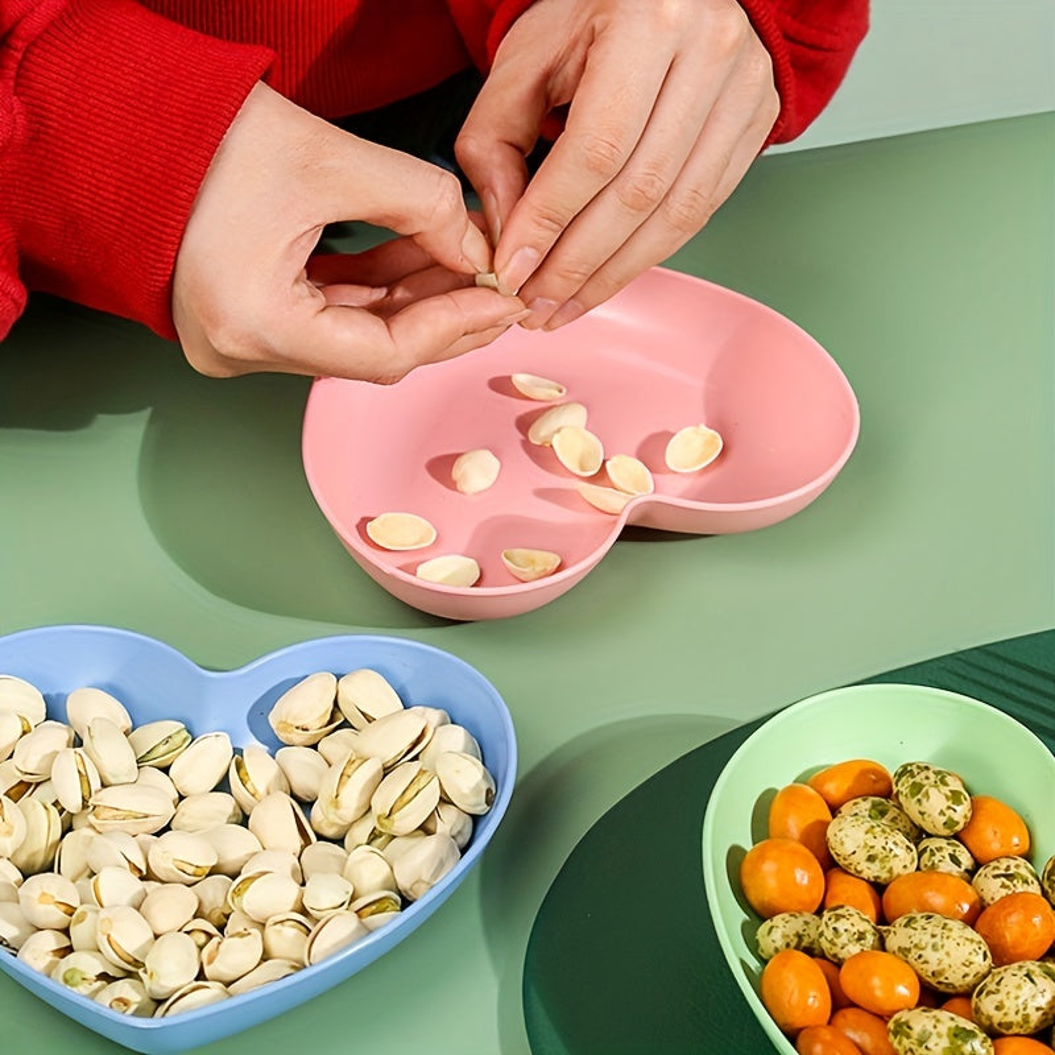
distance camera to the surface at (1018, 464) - 736 mm.
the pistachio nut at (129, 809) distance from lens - 574 mm.
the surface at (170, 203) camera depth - 620 mm.
